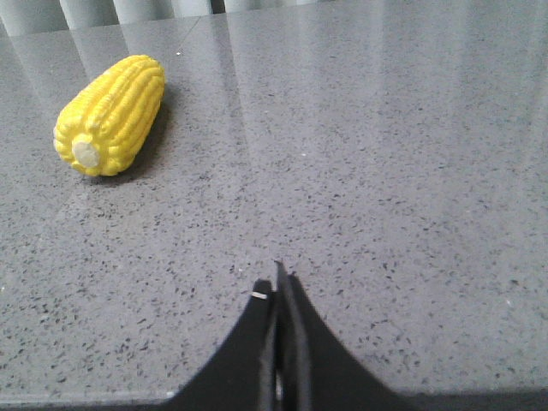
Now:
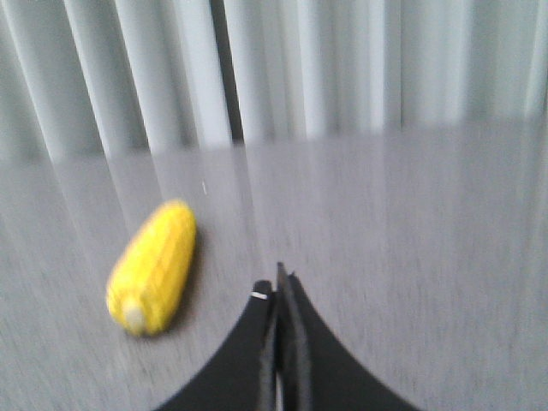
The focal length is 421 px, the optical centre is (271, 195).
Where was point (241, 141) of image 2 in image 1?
[222, 8]
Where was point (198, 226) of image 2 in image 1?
[168, 82]
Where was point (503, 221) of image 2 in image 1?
[517, 64]
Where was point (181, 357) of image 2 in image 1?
[145, 199]
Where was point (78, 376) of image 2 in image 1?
[26, 219]
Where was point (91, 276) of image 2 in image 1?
[46, 132]
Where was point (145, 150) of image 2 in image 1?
[114, 20]
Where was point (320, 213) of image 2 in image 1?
[309, 67]
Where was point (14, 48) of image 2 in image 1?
out of view
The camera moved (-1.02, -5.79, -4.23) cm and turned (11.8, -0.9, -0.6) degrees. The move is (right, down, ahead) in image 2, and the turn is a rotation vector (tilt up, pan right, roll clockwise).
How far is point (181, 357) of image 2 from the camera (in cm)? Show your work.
Same point in image 1: (145, 199)
Lens distortion: small
With the camera's turn undone = (145, 199) rotated by (-11.8, 0.9, 0.6) degrees = (149, 286)
Shift in y = 286 − 357 = -71 px
Pixels from centre = 286 − 195 = 91 px
Depth = (focal length × move down − pixels from centre × move ahead) ÷ shift = (421 × (-5.79) − 91 × (-4.23)) ÷ (-71) = (-2437.59 − (-384.93)) ÷ (-71) = -2052.66 ÷ (-71) = 28.9 cm
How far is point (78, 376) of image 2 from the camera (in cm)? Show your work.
Same point in image 1: (26, 219)
Lens distortion: small
With the camera's turn undone = (26, 219) rotated by (-11.8, 0.9, 0.6) degrees = (26, 305)
Shift in y = 305 − 376 = -71 px
Pixels from centre = 305 − 195 = 110 px
Depth = (focal length × move down − pixels from centre × move ahead) ÷ shift = (421 × (-5.79) − 110 × (-4.23)) ÷ (-71) = (-2437.59 − (-465.3)) ÷ (-71) = -1972.29 ÷ (-71) = 27.8 cm
